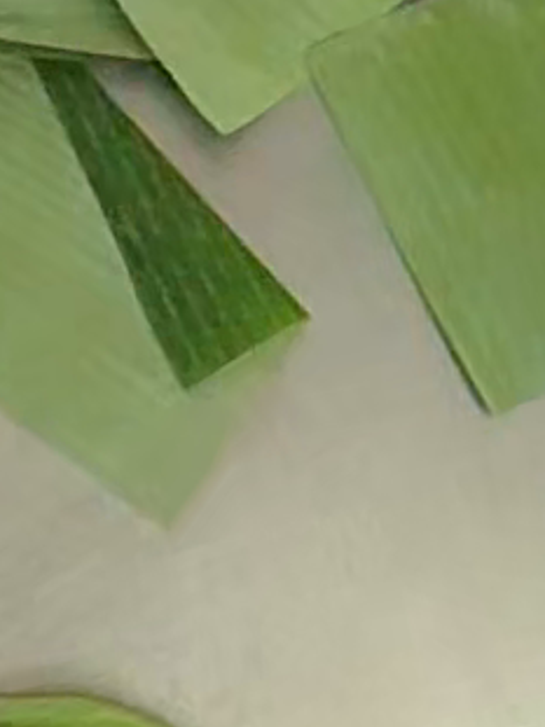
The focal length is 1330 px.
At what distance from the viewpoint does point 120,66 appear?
52.6 centimetres

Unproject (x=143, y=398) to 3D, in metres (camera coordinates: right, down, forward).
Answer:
(-0.051, 0.014, 0.528)

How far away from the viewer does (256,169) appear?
53.8 centimetres

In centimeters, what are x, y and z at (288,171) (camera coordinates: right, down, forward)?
(0.7, -7.8, 54.0)

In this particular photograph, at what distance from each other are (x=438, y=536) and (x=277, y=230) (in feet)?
0.45

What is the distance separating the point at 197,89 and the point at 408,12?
0.10m

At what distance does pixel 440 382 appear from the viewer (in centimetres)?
55.0

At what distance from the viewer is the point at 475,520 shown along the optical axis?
0.54 meters

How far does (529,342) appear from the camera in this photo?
55.5 cm

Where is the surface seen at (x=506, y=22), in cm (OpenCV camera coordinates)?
(9.9, -14.5, 56.4)

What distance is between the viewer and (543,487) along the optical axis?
0.55m

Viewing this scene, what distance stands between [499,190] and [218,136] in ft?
0.39

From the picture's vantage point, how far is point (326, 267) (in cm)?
54.1

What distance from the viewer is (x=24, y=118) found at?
20.62 inches

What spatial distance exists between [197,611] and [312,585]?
4.6 centimetres

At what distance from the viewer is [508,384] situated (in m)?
0.55

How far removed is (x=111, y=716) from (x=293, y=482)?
0.367 ft

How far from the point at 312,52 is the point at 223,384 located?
14.4 cm
